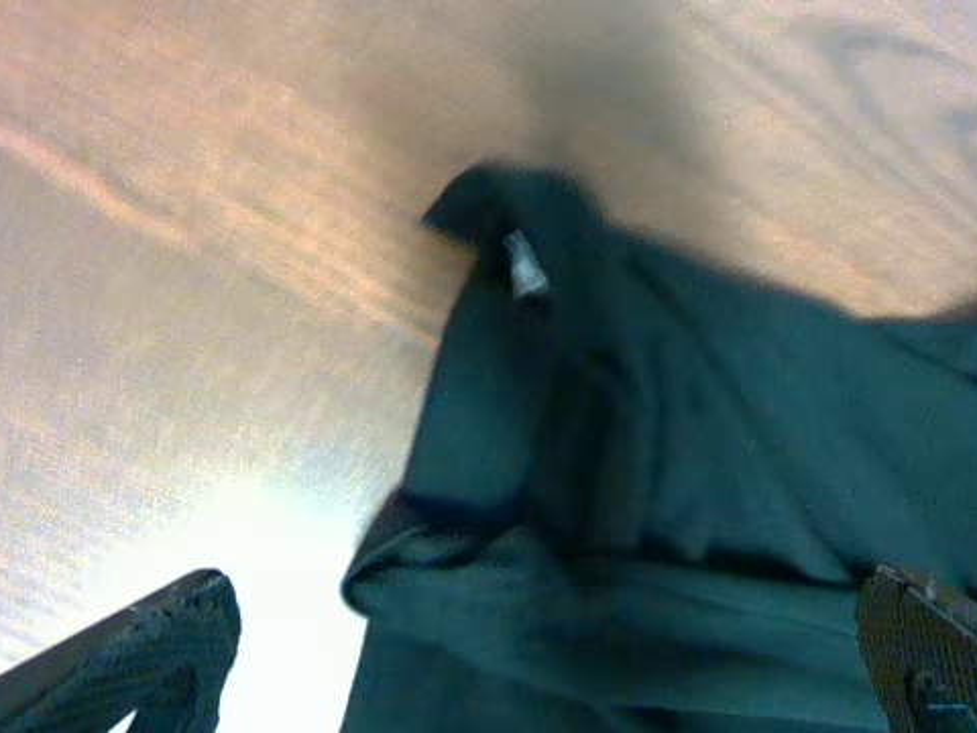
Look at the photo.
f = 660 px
### What is the depth gap between the gripper fingertips and the black garment @ (701, 444), along the approach direction only?
18.6 centimeters

### Is the black garment @ (701, 444) rightward of where the gripper currently is? Reply YES or NO.
YES

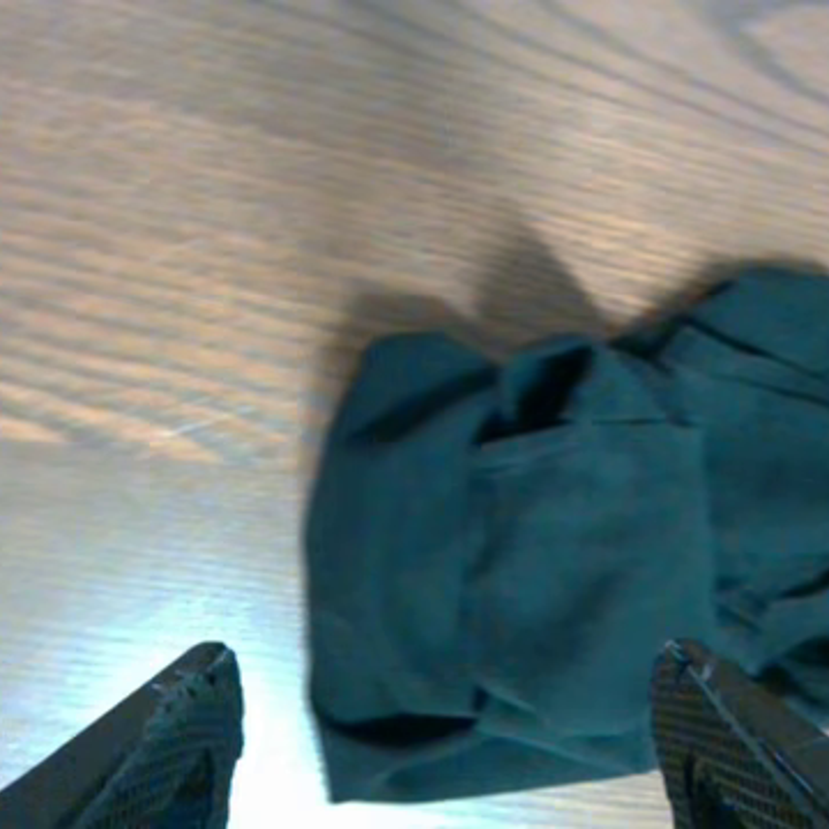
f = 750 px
### What is the depth gap between the gripper fingertips and the dark cloth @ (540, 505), along the approach direction only?
14.7 centimeters

### Is the dark cloth rightward of where the gripper currently is? Reply YES or NO.
YES

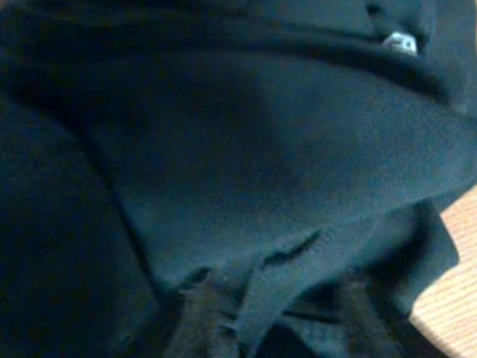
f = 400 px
### What is the depth gap between the gripper fingertips and the black garment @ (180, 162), along the approach direction only?
3.7 centimeters

### Is the black garment rightward of where the gripper currently is? Reply YES or NO.
NO

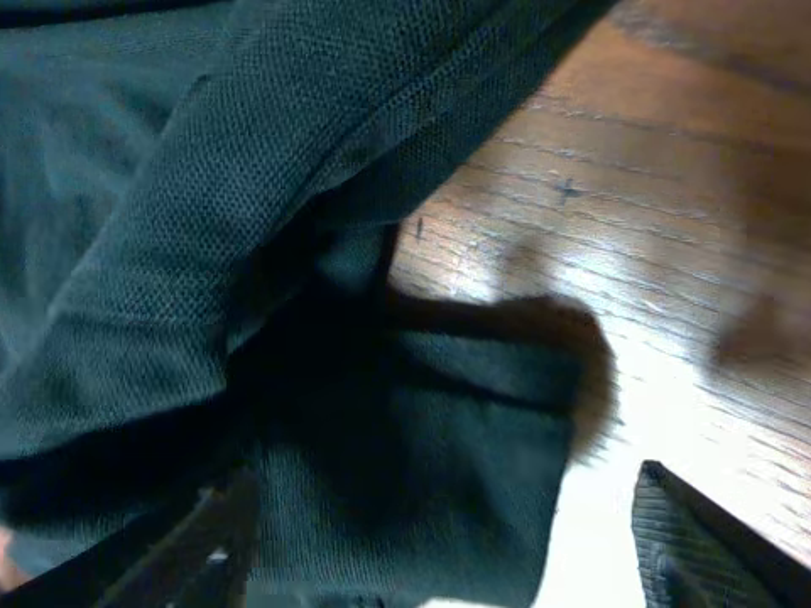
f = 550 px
### What is the depth gap between the gripper fingertips and the black garment @ (176, 151), along the approach direction only?
1.6 centimeters

### Is the black garment @ (176, 151) rightward of where the gripper currently is? Reply YES or NO.
NO

